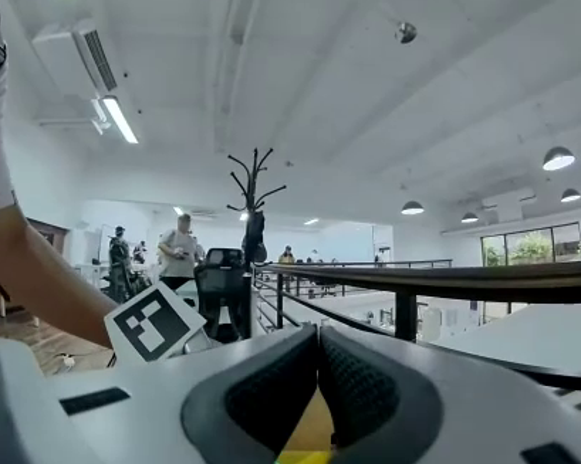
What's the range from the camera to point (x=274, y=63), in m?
2.81 m
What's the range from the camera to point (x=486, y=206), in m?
5.63 m
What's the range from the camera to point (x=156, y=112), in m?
3.62 m
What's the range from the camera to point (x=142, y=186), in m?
4.92 m
